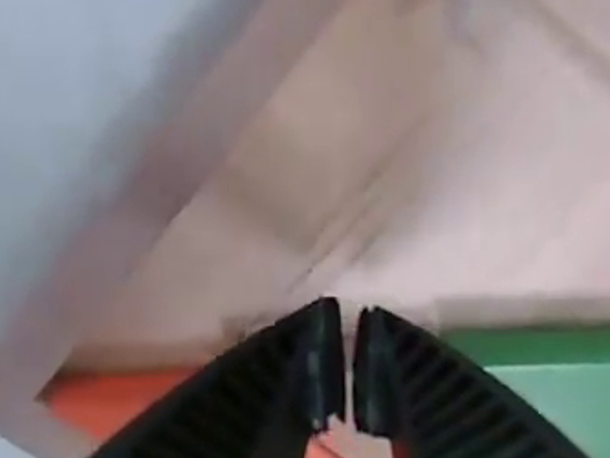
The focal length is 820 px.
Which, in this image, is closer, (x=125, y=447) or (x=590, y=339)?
(x=125, y=447)

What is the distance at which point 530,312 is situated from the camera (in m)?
0.13

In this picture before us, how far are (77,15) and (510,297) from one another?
0.253 ft

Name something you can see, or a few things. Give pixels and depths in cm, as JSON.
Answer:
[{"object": "wooden tray", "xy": [224, 98], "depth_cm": 11.4}]

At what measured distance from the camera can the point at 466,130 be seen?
11.8 centimetres

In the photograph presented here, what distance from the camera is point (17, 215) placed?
0.13 meters

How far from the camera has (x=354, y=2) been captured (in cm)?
11.0

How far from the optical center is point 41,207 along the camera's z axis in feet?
0.44

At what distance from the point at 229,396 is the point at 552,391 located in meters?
0.05

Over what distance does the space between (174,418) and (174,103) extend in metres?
0.05

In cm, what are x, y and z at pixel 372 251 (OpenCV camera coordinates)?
(1.1, 0.4, 12.9)

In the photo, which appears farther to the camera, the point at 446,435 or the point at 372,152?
the point at 372,152

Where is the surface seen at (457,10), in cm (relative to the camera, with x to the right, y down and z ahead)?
(2.1, -3.0, 11.0)

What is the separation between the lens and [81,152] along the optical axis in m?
0.13

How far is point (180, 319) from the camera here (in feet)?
0.45

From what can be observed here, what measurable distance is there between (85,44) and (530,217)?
0.230 feet

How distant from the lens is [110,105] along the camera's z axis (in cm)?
12.5
